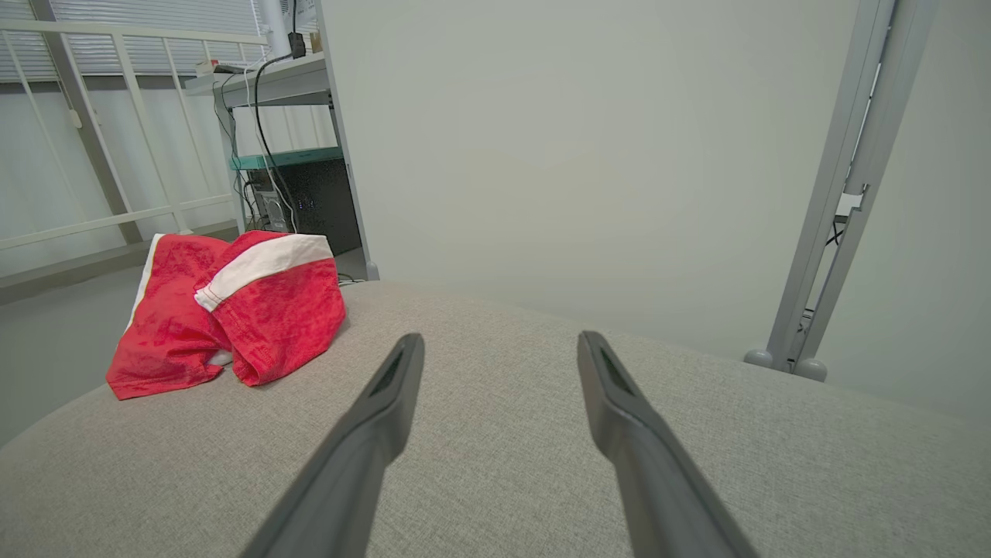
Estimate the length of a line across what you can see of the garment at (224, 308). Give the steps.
Actual size ~ 23.3 cm
Edge pixels: (130, 318), (341, 296)
Size in pixels = sqrt((341 - 130)**2 + (318 - 296)**2) = 212 px
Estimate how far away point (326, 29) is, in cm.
84.3
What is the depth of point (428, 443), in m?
0.277
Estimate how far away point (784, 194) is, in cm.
51.2
